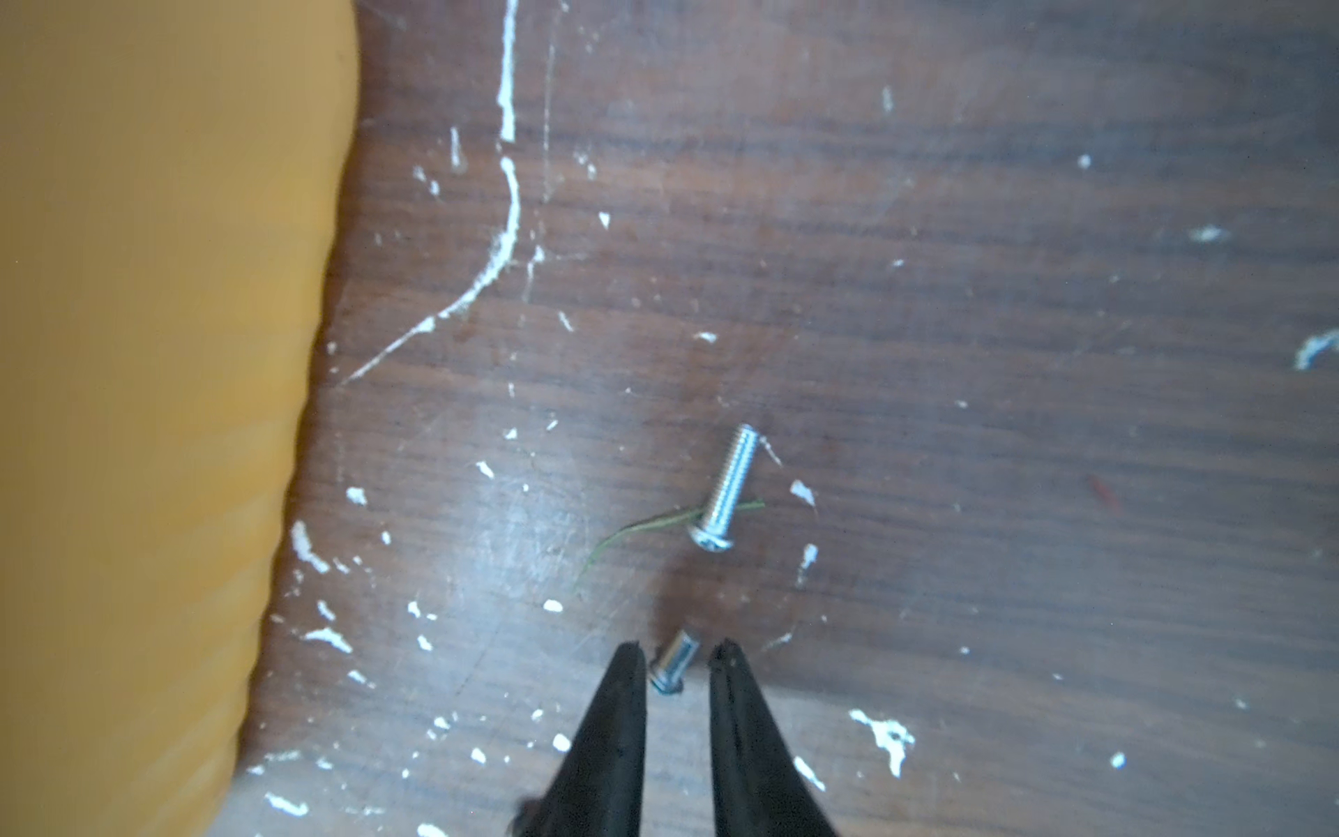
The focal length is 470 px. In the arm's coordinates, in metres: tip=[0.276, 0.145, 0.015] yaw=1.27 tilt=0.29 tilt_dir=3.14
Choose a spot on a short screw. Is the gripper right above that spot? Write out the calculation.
Short screw: at (669, 666)
Spot straight below the gripper: (674, 652)
Offset right in the picture ≈ -0.001 m
Offset up in the picture ≈ -0.003 m
Picture right, in the arm's axes = (cos(yaw), sin(yaw)) = (cos(1.27), sin(1.27)) = (0.296, 0.955)
Picture up, in the arm's axes = (-sin(yaw), cos(yaw)) = (-0.955, 0.296)
Move = offset right · picture right + offset up · picture up = -0.001 · (0.296, 0.955) + (-0.003) · (-0.955, 0.296) = (0.003, -0.002) m
Target = tip + move = (0.276, 0.145) + (0.003, -0.002) = (0.279, 0.143) m
Distance to move = √(0.003² + (-0.002)²) = 0.004 m
Lined up (within 0.02 m)? 0.004 < 0.02, so yes
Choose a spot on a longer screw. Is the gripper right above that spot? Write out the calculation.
Longer screw: at (725, 494)
Spot straight below the gripper: (674, 652)
Offset right in the picture ≈ 0.010 m
Offset up in the picture ≈ 0.036 m
Picture right, in the arm's axes = (cos(yaw), sin(yaw)) = (cos(1.27), sin(1.27)) = (0.296, 0.955)
Picture up, in the arm's axes = (-sin(yaw), cos(yaw)) = (-0.955, 0.296)
Move = offset right · picture right + offset up · picture up = 0.010 · (0.296, 0.955) + 0.036 · (-0.955, 0.296) = (-0.031, 0.020) m
Target = tip + move = (0.276, 0.145) + (-0.031, 0.020) = (0.245, 0.165) m
Distance to move = √((-0.031)² + 0.020²) = 0.037 m
Lined up (within 0.02 m)? 0.037 ≥ 0.02, so no
